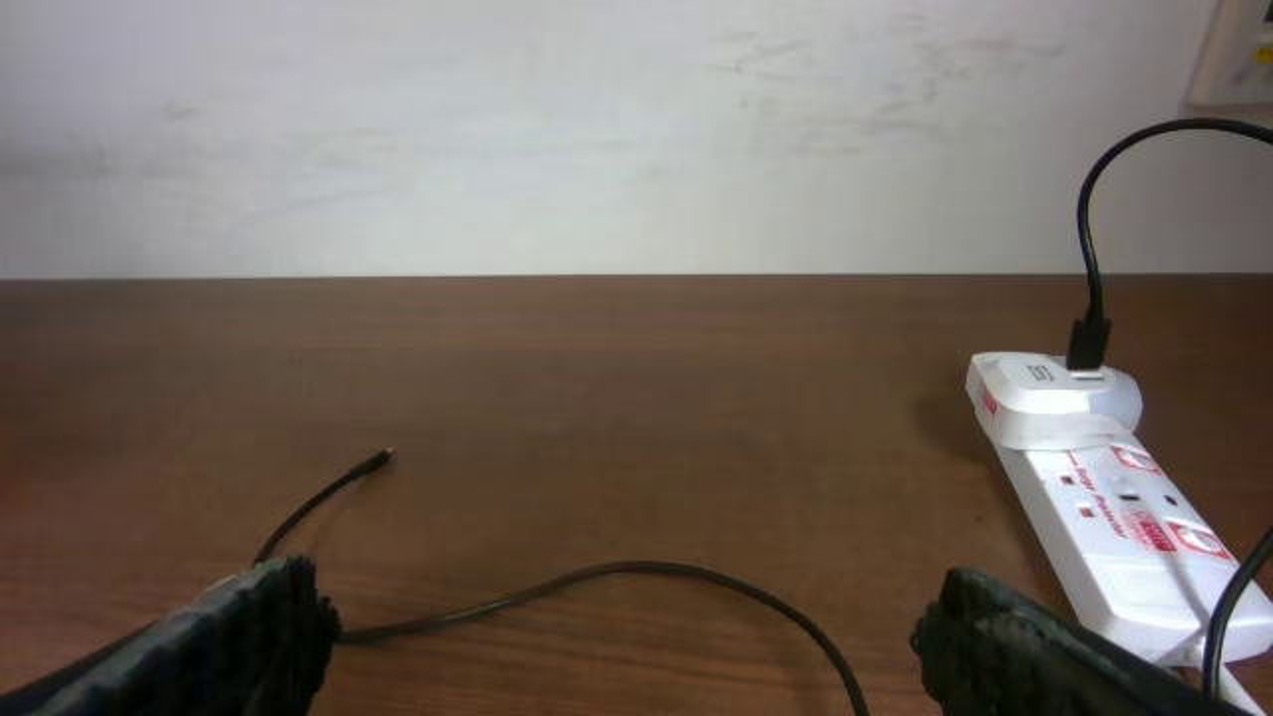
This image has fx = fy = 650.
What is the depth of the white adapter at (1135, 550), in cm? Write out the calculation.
True span ~ 15.6 cm
Endpoints: (1022, 354), (1197, 657)
Span in the image = sqrt((1197 - 1022)**2 + (657 - 354)**2) = 350 px
Distance from the camera = focal length * true span / span in the image = 650 * 15.6 / 350 = 29.0 cm
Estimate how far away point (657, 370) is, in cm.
48.0
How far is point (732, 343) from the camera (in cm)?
50.9
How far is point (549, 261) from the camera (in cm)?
65.0
